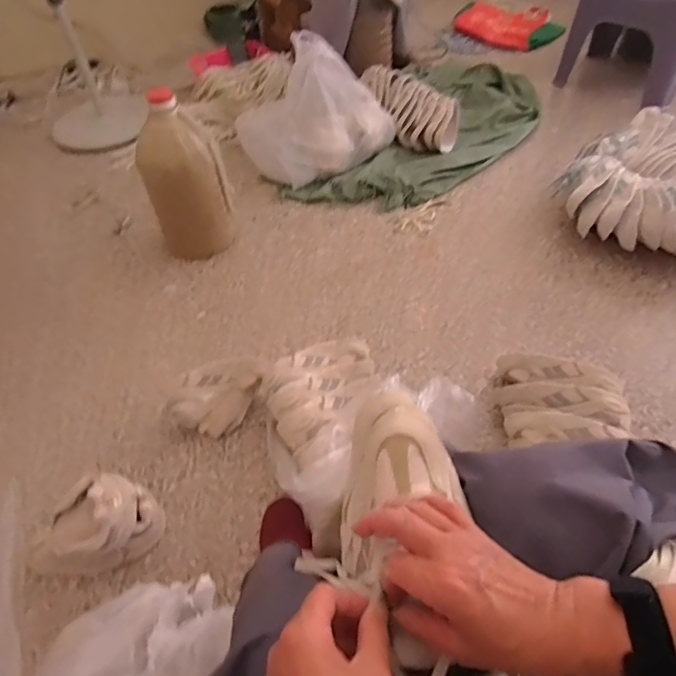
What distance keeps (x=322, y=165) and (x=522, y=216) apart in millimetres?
583

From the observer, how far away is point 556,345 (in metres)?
1.080

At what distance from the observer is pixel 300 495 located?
77.5cm

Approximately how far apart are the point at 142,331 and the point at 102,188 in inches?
24.86

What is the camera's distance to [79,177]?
160.8 centimetres

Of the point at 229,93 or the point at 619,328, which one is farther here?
the point at 229,93

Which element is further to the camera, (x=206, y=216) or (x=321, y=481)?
(x=206, y=216)

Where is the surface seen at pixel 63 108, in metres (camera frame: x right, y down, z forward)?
(-1.009, -0.843, 1.859)

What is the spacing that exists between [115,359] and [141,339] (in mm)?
74

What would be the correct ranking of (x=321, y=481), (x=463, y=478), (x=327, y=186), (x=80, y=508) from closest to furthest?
(x=463, y=478) → (x=321, y=481) → (x=80, y=508) → (x=327, y=186)

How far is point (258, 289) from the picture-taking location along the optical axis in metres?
1.245

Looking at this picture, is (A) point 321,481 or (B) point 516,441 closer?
(A) point 321,481

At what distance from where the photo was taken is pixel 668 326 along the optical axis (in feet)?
3.580

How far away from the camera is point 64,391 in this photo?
42.29 inches

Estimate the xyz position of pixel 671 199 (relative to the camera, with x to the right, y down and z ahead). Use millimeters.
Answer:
(759, -315, 1152)

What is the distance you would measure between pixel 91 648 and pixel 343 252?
974 millimetres

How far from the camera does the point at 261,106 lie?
161.6cm

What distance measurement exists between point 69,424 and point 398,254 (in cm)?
84.3

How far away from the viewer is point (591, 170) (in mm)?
1242

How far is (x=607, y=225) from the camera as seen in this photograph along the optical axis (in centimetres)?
118.5

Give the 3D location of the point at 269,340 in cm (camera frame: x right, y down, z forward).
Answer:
(-15.5, 0.5, 114.6)

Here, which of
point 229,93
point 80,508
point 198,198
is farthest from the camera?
point 229,93

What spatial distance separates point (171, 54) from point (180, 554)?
7.398ft
